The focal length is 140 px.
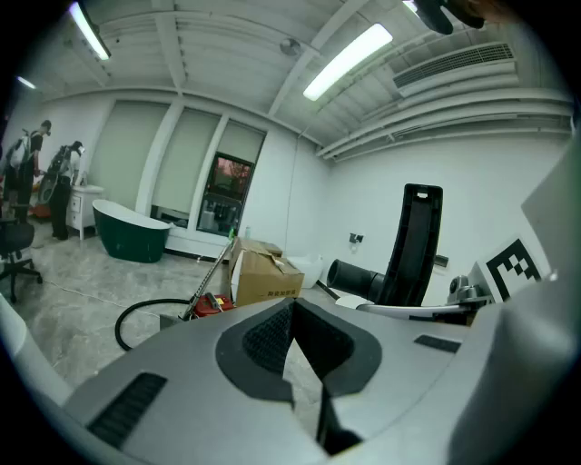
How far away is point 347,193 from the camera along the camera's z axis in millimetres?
2307

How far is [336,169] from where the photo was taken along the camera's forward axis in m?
2.687

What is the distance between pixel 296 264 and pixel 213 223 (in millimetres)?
1644

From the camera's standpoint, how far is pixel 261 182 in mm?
2305

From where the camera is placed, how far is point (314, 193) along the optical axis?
2.734 metres

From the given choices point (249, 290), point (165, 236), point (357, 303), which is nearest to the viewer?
point (357, 303)

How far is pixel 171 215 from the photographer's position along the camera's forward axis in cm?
207.3

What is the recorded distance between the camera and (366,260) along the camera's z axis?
1.746m

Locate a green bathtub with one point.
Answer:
(132, 233)

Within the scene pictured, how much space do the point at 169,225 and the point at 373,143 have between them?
137.96 inches

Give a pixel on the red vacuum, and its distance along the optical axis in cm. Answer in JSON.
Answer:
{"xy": [206, 306], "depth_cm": 64.8}

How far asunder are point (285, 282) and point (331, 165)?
2610 millimetres

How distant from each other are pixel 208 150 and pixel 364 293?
8.661ft

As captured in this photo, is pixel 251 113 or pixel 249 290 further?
pixel 251 113

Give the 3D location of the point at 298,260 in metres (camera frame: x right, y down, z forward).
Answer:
(0.083, 0.481, 2.168)

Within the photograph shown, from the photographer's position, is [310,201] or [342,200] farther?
[310,201]

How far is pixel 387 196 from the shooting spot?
1646 mm

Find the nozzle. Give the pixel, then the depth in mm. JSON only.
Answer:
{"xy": [415, 244], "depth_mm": 116}

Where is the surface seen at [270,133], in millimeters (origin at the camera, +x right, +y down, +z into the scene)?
(-411, -1814, 2222)

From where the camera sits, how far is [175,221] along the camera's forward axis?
2115 millimetres
